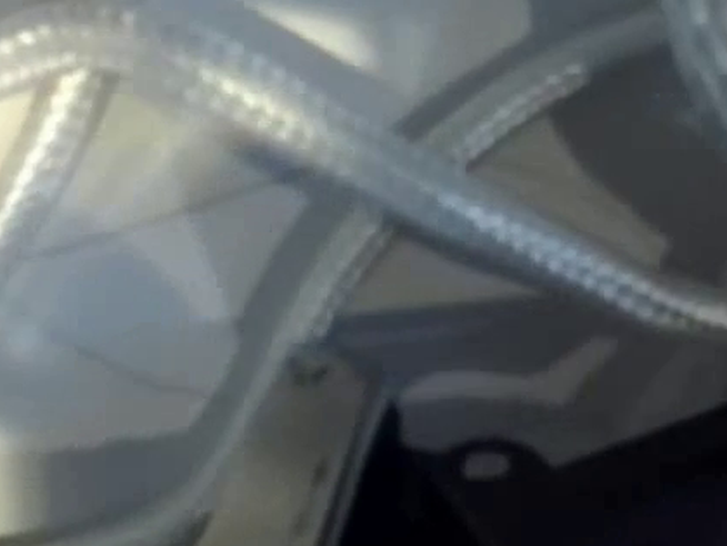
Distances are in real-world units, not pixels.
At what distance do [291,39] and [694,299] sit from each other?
57 mm

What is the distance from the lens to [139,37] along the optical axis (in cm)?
14.5

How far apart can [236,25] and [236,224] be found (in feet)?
0.079

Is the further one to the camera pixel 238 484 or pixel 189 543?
pixel 189 543

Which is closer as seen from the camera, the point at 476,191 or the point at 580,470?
the point at 580,470

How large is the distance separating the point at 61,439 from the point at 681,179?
0.084 m

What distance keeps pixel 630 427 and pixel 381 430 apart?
0.151ft

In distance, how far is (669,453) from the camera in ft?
0.404

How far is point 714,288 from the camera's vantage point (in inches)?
6.09

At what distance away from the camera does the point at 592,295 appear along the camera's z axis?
15.3cm

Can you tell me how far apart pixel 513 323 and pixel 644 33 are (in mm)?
40

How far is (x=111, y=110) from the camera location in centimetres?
15.3

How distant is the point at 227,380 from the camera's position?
6.46 inches

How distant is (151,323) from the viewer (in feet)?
0.533

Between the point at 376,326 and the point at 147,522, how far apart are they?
0.121 ft

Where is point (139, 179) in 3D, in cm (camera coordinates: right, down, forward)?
(-2.6, -1.1, 15.7)

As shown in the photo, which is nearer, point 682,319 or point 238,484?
point 238,484

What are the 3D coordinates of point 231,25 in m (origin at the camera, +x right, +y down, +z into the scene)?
(-0.015, -0.028, 0.149)

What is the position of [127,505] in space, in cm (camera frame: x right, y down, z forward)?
(-2.9, 2.9, 16.9)

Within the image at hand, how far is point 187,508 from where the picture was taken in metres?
0.165

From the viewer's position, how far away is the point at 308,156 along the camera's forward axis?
0.148 meters
